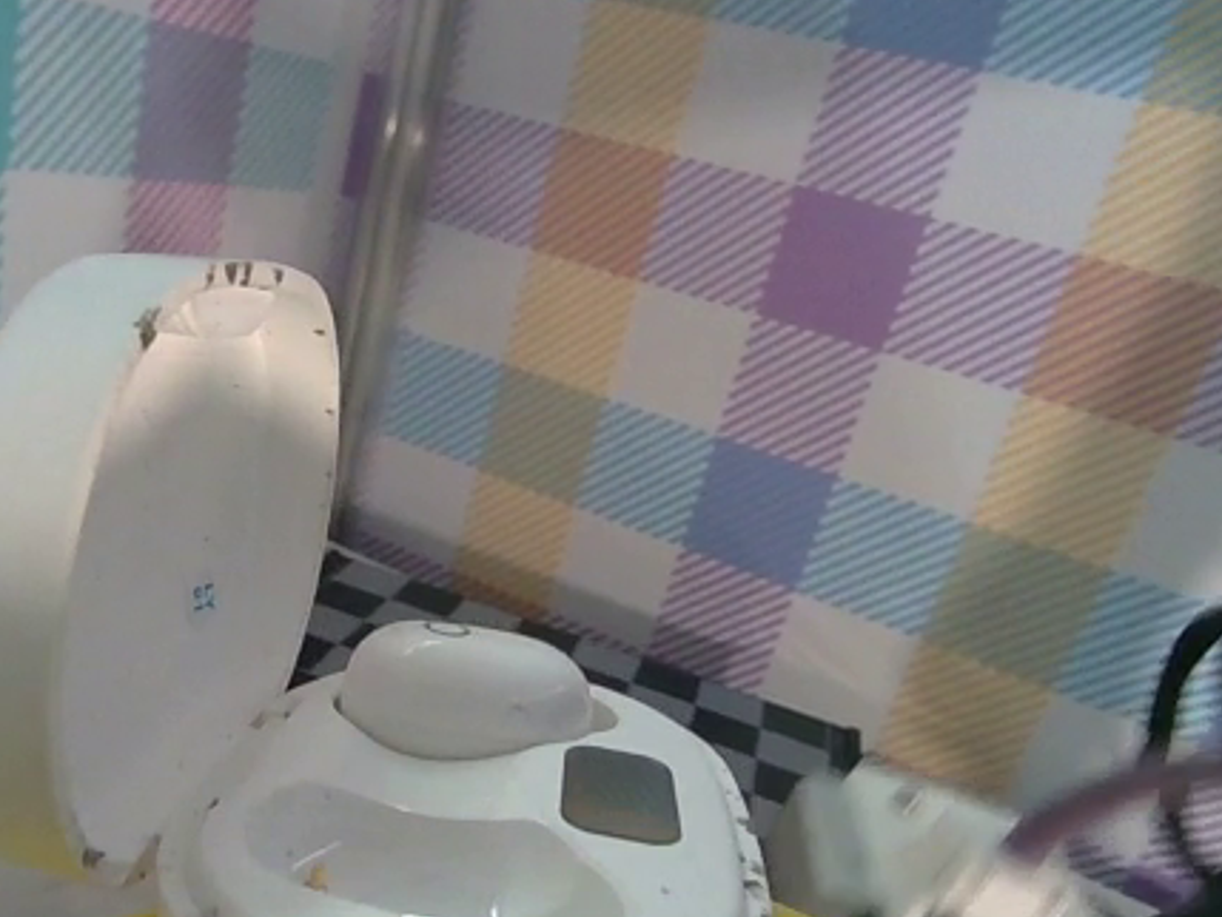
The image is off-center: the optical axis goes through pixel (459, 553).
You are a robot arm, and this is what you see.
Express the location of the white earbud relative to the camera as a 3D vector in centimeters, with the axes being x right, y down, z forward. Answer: (-0.2, 1.0, 7.8)
